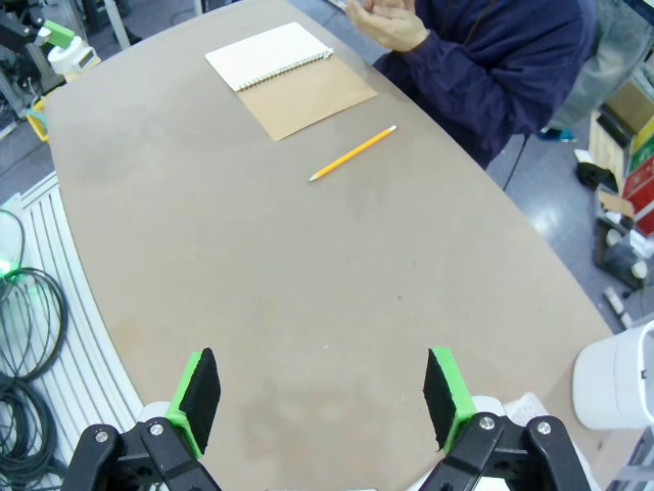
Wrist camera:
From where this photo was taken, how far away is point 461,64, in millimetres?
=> About 500 millimetres
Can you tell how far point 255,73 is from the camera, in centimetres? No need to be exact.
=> About 61 centimetres
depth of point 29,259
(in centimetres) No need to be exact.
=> About 59 centimetres
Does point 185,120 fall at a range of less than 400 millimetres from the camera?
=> No
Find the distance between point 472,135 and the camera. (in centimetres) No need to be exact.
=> About 62 centimetres
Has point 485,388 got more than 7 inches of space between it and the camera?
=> Yes
